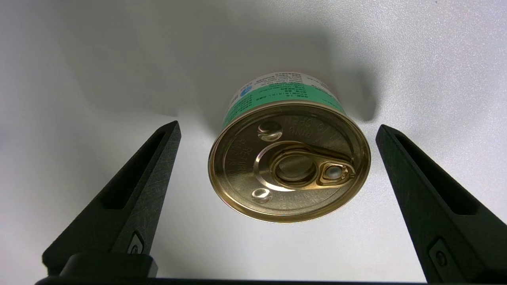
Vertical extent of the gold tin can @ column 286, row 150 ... 4 centimetres
